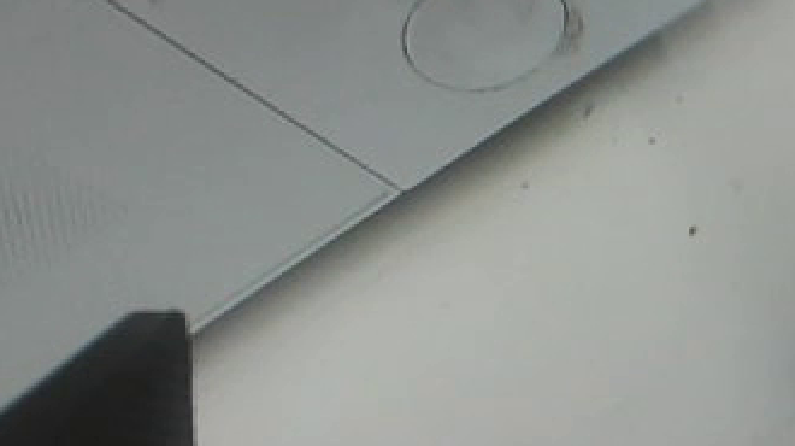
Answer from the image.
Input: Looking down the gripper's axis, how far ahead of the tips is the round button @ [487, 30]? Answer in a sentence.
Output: The remaining forward travel before the fingers are even with the round button @ [487, 30] is 141 millimetres.
